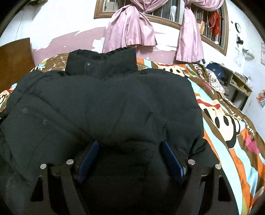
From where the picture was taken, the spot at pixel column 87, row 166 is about 75 mm away.
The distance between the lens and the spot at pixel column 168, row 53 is 895 mm.
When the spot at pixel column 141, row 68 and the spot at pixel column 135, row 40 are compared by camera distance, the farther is the spot at pixel column 135, row 40.
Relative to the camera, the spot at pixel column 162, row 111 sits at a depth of 134 mm.
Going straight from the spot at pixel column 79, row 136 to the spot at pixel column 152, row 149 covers 85 mm.
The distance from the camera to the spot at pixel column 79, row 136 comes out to 108 mm.
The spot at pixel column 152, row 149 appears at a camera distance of 101 mm.
